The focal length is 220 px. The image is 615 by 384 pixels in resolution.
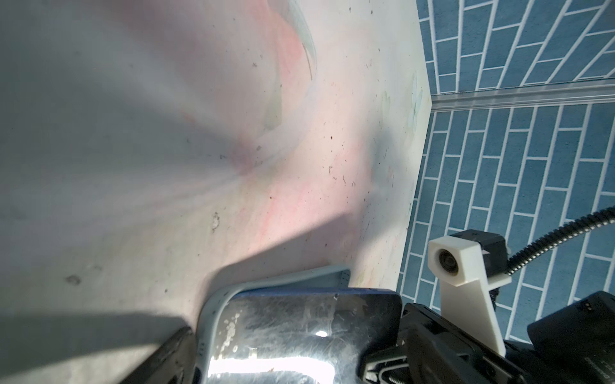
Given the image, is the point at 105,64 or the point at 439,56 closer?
the point at 105,64

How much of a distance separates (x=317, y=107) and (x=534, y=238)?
25.89 inches

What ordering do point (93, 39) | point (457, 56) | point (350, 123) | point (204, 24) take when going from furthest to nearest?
point (457, 56), point (350, 123), point (204, 24), point (93, 39)

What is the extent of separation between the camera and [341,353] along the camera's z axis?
0.140 metres

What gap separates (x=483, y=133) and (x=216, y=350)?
738 mm

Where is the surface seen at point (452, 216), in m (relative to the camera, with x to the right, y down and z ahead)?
(0.425, 0.017, 0.596)

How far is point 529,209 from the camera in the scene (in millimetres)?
509

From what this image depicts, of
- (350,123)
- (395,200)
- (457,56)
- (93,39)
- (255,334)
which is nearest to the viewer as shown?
(93,39)

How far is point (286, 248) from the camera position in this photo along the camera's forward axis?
0.144 meters

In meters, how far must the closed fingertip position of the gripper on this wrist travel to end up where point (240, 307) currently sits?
0.028

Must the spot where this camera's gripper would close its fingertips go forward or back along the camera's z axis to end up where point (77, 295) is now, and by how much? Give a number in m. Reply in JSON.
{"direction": "back", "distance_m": 0.030}

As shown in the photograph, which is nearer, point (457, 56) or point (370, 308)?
point (370, 308)

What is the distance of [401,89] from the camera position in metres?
0.314

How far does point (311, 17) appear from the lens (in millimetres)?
128

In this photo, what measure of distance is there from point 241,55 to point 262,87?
0.016 metres

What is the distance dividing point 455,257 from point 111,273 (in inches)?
7.32

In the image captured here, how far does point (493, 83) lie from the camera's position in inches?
19.90

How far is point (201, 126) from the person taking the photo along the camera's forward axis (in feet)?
0.282

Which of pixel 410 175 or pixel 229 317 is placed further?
pixel 410 175

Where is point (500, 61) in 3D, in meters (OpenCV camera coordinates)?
(0.408, -0.281, 0.437)

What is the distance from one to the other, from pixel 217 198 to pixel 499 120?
2.403 feet

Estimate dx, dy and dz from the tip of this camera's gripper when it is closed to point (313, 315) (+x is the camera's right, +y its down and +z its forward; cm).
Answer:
(0.9, 0.5, 2.9)

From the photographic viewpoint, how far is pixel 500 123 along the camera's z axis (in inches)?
21.31

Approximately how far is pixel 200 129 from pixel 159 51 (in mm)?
25

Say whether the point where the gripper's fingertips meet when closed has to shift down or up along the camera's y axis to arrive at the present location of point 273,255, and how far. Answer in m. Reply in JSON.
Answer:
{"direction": "up", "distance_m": 0.024}

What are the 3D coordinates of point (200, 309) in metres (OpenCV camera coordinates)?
(-0.045, 0.043, 0.099)

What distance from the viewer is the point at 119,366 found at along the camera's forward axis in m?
0.076
